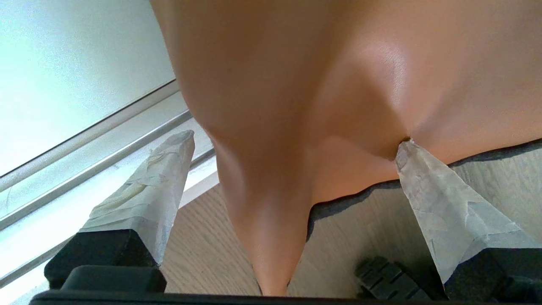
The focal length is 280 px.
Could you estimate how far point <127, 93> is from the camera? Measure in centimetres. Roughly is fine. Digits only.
23
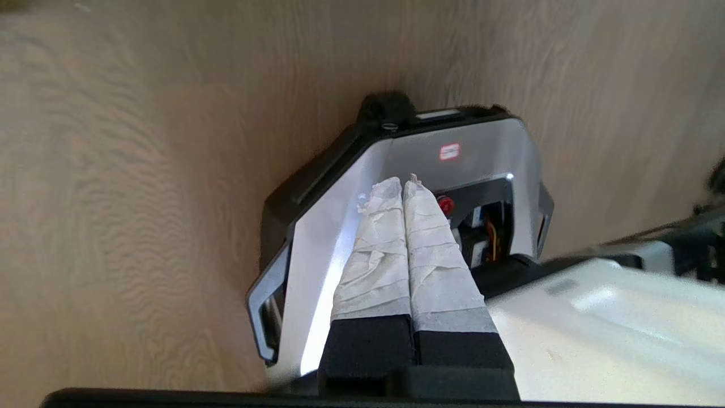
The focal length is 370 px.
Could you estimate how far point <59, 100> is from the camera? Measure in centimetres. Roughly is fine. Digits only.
50
